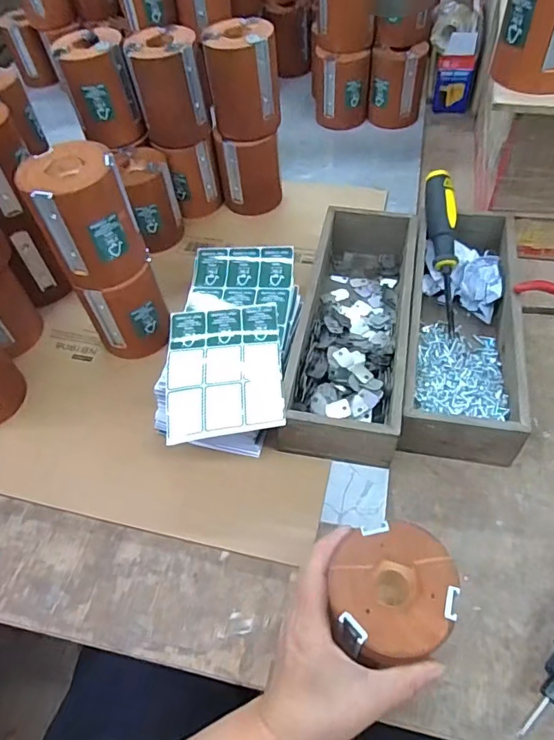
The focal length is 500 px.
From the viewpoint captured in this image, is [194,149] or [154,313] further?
[194,149]

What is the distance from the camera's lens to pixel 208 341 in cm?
46.5

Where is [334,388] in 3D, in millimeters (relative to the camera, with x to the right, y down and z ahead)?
(51, 16, 445)

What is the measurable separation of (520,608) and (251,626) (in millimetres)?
204

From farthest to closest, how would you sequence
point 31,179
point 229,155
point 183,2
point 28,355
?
1. point 183,2
2. point 229,155
3. point 28,355
4. point 31,179

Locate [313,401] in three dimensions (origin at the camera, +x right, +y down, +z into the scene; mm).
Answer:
(32, 28, 443)

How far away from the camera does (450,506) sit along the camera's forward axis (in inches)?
16.82

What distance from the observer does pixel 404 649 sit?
0.282m

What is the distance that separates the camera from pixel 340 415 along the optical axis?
42.9cm

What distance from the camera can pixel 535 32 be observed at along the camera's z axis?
39.8 cm

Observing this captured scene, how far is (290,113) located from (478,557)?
2.412 ft

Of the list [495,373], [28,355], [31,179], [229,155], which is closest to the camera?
[31,179]

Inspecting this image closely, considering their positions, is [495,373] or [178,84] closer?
[495,373]

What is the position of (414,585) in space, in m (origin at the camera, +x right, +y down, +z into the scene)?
(0.085, 0.133, 0.309)

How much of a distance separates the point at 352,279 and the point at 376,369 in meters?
0.159

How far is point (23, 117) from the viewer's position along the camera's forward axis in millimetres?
515

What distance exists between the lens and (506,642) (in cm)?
36.4

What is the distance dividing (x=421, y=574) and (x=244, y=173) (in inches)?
19.93

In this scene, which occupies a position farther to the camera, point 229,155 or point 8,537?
point 229,155

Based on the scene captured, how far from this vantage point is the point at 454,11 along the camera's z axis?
2.318 feet

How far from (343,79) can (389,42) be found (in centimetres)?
7.9

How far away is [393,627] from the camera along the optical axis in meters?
0.290

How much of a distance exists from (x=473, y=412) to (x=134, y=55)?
503mm
